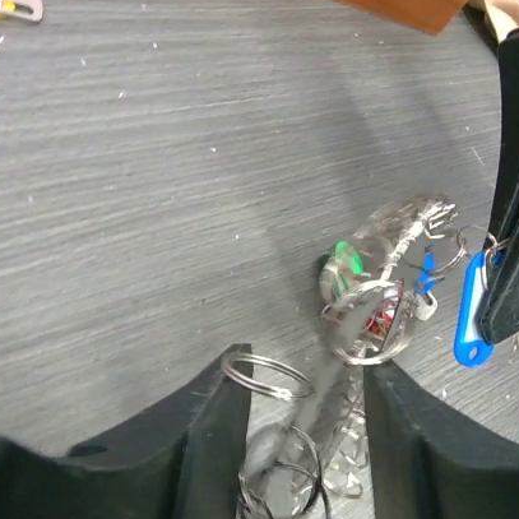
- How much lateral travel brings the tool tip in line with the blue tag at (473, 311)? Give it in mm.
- Around 66 millimeters to the right.
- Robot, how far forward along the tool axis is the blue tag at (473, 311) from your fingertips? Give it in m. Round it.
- 0.04 meters or so.
